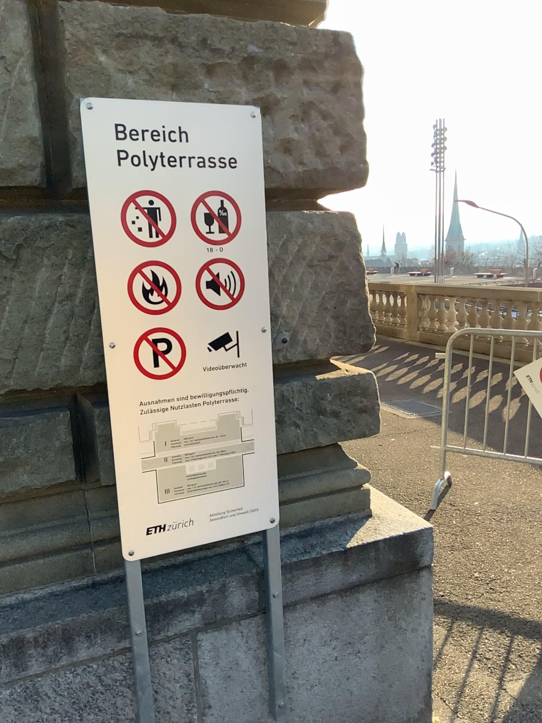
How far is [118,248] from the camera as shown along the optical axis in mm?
1376

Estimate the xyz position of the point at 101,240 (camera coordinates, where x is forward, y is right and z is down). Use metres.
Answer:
(1.38, -0.39, -0.26)

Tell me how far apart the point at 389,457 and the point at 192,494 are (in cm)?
314

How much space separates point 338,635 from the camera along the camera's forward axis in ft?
6.02

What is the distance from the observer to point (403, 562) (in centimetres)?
189

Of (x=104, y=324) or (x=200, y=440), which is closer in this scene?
(x=104, y=324)

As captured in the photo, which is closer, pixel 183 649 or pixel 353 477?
pixel 183 649

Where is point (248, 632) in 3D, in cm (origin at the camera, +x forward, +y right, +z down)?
(175, -6, 82)

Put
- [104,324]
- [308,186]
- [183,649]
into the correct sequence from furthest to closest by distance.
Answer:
1. [308,186]
2. [183,649]
3. [104,324]

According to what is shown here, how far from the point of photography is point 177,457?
1.50 metres

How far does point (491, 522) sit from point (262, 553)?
2188mm

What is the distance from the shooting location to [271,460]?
159 cm

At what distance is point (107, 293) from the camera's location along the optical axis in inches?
54.5

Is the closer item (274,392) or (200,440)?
(200,440)

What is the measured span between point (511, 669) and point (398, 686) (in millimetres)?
579

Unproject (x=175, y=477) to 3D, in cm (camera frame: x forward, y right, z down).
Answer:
(152, -24, 31)

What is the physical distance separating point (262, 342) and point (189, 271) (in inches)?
10.4

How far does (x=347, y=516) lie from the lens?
1.93 metres

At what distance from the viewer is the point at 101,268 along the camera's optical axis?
138 centimetres

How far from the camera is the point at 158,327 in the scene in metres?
1.42

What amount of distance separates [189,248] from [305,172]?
570mm

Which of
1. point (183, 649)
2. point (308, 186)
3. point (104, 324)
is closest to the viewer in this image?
point (104, 324)

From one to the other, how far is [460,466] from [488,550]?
120cm
